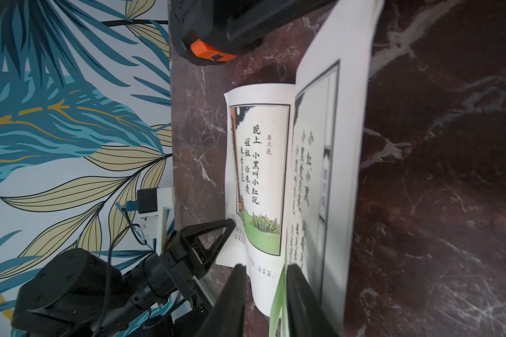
For the fingers to line up with the book, the hand should shift 0.006m right.
The remaining forward travel before the fingers are even with the book is 0.129m.
From the hand camera's perspective, the book is offset from the gripper centerline by 0.030m up.
The picture puts the page at (259, 104) at a depth of 0.199m.
To center the page at (259, 104) on the tool axis, the gripper moves 0.008m left and 0.053m up.
